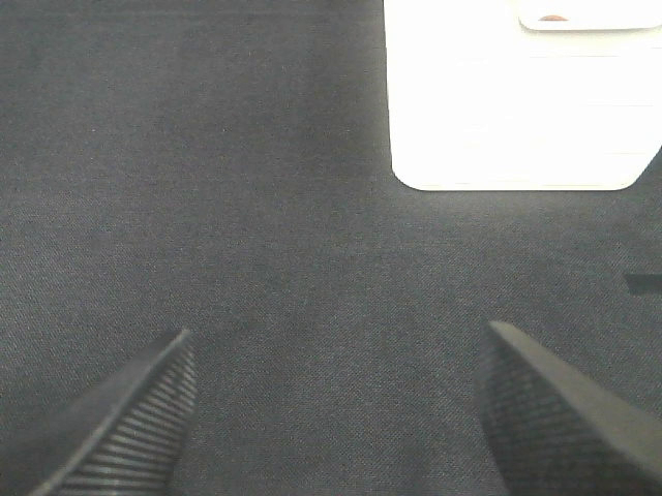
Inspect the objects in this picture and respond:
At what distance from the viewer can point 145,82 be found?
590mm

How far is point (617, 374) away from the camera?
0.360 m

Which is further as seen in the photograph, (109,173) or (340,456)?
(109,173)

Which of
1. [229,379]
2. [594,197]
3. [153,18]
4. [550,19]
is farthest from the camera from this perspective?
[153,18]

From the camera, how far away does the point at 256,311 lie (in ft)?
1.319

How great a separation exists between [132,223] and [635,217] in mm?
434

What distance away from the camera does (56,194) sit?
488mm

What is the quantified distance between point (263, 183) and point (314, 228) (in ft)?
0.246

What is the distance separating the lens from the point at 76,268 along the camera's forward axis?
0.434 metres

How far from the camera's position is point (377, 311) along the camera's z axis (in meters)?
0.398

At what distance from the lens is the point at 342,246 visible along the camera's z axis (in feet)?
1.436

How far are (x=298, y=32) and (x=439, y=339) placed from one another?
1.420 ft

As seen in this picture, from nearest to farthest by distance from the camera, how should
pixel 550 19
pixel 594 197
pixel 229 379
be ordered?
1. pixel 550 19
2. pixel 229 379
3. pixel 594 197

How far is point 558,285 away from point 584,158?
106mm

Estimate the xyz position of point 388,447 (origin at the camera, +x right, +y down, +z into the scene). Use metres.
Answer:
(0.037, 0.141, 0.336)

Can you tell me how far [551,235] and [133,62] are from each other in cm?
49.7

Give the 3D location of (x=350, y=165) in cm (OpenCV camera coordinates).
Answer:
(1.8, -6.2, 49.6)

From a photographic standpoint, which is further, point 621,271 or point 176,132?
point 176,132

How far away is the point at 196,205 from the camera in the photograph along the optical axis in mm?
473

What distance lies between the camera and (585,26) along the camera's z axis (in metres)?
0.312

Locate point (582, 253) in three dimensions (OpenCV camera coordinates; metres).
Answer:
(0.204, 0.019, 0.423)

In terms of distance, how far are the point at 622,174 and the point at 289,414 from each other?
330 millimetres

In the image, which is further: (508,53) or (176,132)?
(176,132)
